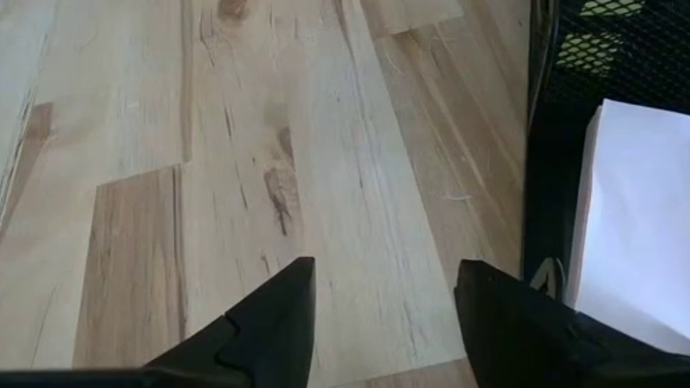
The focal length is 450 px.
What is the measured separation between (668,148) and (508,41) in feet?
0.285

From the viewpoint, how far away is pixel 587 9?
5.07 inches

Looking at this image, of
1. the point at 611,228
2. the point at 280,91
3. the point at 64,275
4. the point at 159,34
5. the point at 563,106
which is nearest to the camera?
the point at 611,228

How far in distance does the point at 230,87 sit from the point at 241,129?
1.09 inches

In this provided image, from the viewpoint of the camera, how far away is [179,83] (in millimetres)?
222

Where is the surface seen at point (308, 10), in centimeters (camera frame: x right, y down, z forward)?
(-1.8, -9.2, 23.1)

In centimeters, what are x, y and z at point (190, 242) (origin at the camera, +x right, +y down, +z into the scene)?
(-5.9, 1.8, 17.3)

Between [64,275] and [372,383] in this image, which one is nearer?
[372,383]

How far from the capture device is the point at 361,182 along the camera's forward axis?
0.172 m

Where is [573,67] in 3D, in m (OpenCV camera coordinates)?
(0.072, -0.040, 0.143)

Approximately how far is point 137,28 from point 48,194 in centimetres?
10.6

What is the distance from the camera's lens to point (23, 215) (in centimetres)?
19.7

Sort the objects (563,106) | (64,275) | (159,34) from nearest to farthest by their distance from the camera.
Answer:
(563,106)
(64,275)
(159,34)

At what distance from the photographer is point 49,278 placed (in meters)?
0.177

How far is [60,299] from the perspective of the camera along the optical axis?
17.1cm

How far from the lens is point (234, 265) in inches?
6.47

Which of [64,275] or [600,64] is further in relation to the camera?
[64,275]

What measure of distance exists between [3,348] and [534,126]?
8.21 inches

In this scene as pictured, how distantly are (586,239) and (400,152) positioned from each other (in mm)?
75

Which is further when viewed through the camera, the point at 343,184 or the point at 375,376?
the point at 343,184

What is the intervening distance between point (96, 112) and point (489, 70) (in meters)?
0.184

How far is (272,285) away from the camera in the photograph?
0.292 feet

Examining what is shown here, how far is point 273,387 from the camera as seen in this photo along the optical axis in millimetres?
69
